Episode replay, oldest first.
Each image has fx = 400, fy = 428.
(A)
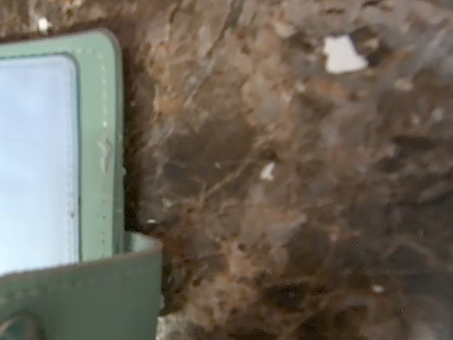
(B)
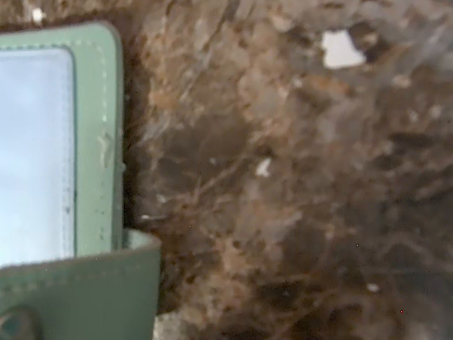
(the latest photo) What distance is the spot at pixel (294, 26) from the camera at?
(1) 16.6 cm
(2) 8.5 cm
(2) 8.5 cm
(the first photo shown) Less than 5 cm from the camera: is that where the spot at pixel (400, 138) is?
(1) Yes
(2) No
(2) No
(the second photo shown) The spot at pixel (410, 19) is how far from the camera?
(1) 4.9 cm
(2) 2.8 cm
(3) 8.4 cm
(3) 8.4 cm
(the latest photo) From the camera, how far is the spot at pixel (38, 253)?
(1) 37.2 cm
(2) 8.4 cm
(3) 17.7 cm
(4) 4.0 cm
(2) 8.4 cm
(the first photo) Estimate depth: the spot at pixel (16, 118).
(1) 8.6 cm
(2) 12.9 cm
(1) 8.6 cm
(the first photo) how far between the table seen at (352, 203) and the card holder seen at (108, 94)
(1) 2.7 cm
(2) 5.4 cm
(2) 5.4 cm
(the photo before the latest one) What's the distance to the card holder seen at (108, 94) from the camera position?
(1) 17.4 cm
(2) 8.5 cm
(2) 8.5 cm
